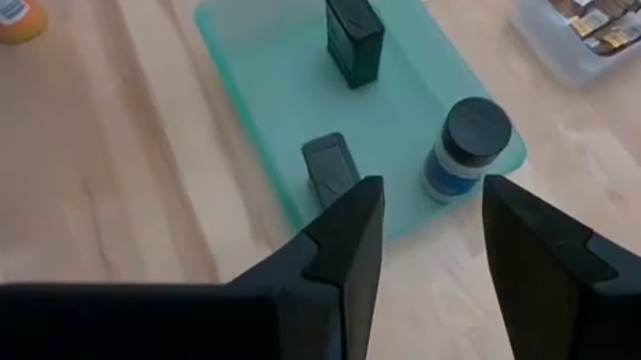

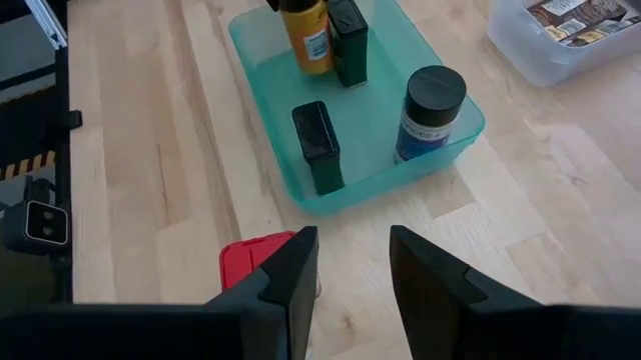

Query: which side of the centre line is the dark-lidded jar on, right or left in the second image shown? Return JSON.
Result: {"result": "right"}
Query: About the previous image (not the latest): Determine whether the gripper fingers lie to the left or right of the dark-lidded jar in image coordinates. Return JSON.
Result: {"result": "left"}
